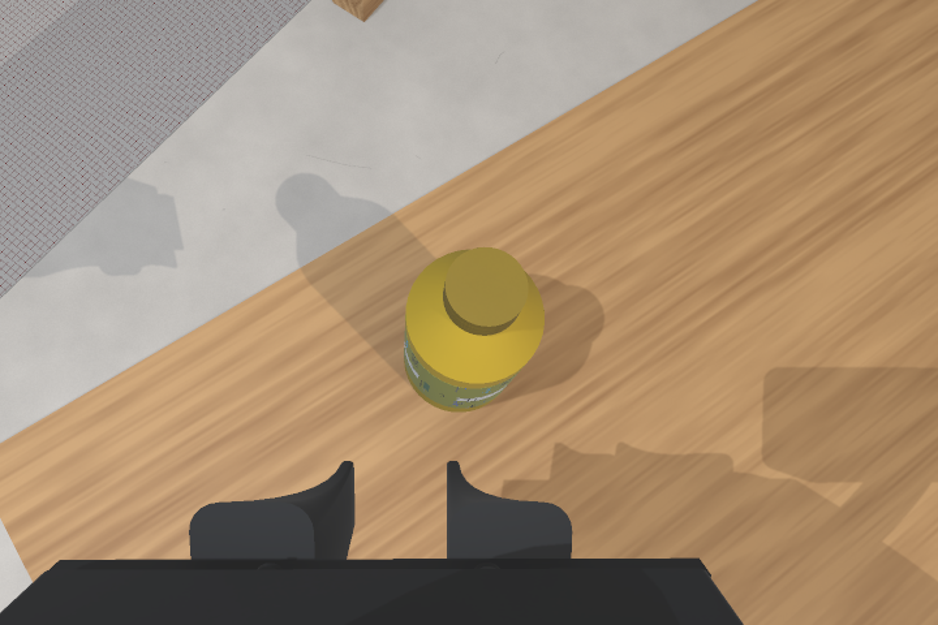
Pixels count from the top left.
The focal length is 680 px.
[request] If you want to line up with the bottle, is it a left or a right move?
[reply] right
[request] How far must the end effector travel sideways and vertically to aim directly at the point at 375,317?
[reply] 0.026 metres left and 0.008 metres up
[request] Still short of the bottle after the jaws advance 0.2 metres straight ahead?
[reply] no
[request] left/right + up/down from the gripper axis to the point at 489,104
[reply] 0.038 metres right and 0.125 metres up
